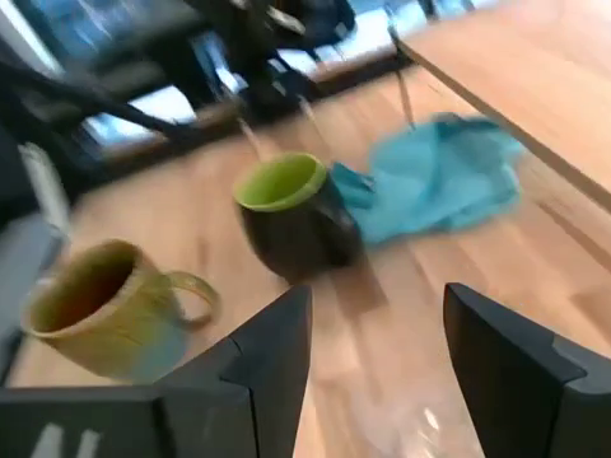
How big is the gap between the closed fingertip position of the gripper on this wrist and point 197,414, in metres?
0.072

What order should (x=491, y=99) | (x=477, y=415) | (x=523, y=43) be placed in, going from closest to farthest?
(x=477, y=415), (x=491, y=99), (x=523, y=43)

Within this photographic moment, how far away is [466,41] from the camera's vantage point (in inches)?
15.06

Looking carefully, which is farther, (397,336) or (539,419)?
(397,336)

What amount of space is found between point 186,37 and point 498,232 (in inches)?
34.31

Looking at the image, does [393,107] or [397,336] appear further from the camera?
[393,107]

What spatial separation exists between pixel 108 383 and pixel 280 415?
0.405 m

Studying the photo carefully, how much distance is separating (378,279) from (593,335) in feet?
0.608

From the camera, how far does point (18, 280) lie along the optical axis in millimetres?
620

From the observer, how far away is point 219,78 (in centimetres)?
105.1

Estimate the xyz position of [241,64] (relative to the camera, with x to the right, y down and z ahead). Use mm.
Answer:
(-101, -264, 674)

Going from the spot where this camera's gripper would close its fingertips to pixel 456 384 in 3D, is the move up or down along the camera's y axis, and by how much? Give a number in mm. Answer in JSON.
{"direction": "down", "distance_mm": 100}

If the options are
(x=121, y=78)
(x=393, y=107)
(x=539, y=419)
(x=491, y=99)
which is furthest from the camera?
(x=121, y=78)

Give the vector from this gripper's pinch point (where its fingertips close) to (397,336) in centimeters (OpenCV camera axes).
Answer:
(5.9, 7.3, 24.2)

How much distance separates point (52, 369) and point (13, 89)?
423 mm

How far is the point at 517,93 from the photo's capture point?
293mm

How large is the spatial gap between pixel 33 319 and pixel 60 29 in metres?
3.422

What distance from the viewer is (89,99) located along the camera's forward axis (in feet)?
2.210

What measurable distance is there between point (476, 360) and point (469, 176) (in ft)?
1.249

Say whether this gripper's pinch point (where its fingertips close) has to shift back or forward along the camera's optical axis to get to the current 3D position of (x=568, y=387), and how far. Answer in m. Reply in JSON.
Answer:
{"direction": "back", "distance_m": 0.054}

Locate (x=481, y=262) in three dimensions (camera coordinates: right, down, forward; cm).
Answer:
(16.6, 3.2, 37.5)

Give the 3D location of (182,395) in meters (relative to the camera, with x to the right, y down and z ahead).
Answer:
(-0.012, 0.016, 0.040)

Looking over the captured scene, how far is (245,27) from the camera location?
62.3 cm

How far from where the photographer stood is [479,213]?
0.409m

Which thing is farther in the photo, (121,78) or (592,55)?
(121,78)

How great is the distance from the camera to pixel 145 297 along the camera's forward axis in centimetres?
34.5

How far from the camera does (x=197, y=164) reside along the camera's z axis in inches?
27.79
